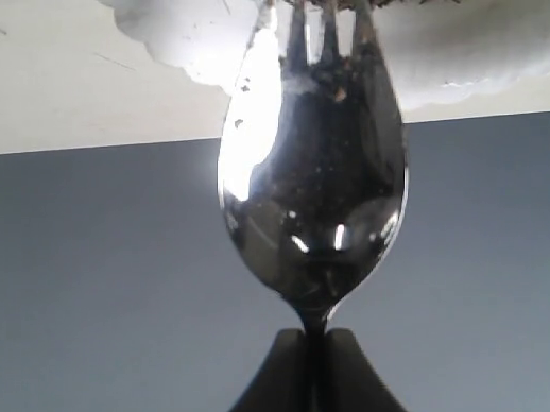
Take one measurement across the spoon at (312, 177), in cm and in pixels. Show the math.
True size: about 5.7 cm
Opposite edges: (312, 63), (312, 333)
Size in the image = 333 - 63 = 270 px
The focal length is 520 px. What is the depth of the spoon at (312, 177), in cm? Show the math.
Depth = focal length * true size / size in the image = 520 * 5.7 / 270 = 11.0 cm
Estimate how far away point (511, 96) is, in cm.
37.1
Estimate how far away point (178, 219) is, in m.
0.708
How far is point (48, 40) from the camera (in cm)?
27.5
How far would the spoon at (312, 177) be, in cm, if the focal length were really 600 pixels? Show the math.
Depth = focal length * true size / size in the image = 600 * 5.7 / 270 = 12.7 cm
